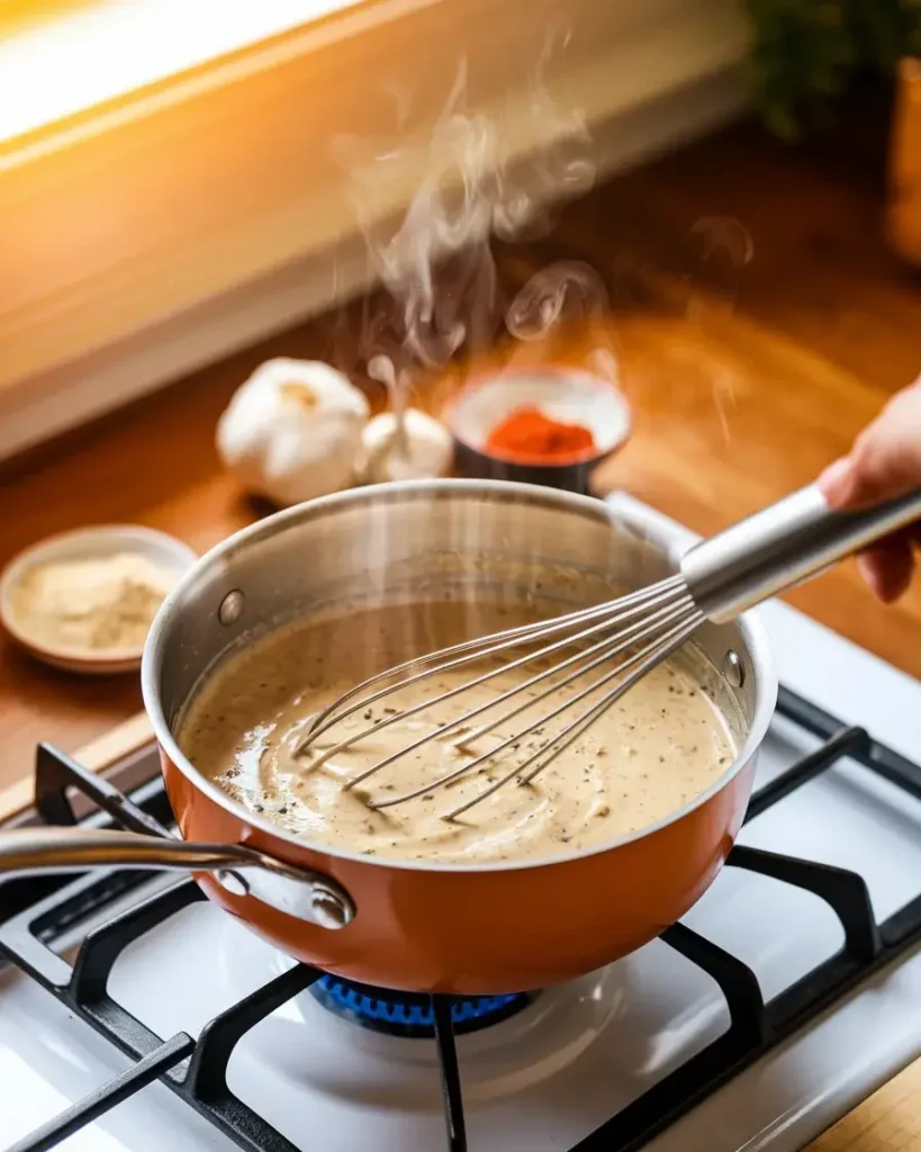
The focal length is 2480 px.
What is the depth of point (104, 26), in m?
1.01
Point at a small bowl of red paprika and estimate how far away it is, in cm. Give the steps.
Position in the image: (536, 425)
Opposite edges: (451, 430), (629, 423)
Size in pixels = √((629 - 451)² + (430 - 423)²) = 178 px
Real size ≈ 7.3 cm
Depth = focal length × real size / size in pixels = 2480 × 7.3 / 178 = 101.7 cm
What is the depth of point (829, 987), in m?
0.79
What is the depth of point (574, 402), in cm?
104.0
